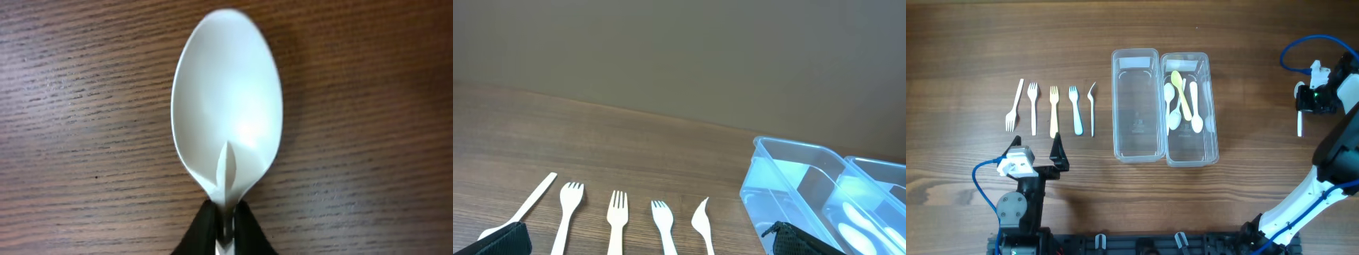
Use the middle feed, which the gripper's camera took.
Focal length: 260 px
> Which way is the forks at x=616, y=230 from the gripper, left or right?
left
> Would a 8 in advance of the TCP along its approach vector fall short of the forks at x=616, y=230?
nope
